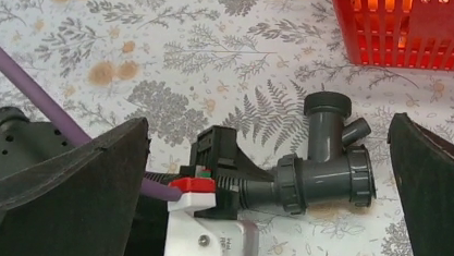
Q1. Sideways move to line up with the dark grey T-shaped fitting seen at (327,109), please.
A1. 6.4cm right

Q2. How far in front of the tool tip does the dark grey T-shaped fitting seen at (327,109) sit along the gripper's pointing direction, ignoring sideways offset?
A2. approximately 20.7cm

